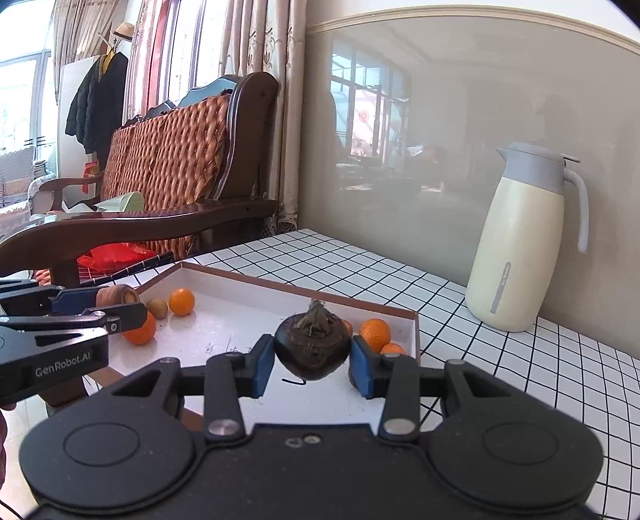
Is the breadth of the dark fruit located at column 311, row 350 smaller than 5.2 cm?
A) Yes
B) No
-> A
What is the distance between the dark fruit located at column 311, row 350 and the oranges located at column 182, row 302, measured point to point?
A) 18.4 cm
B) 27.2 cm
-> B
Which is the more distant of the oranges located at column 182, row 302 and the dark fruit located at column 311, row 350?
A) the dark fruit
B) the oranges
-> B
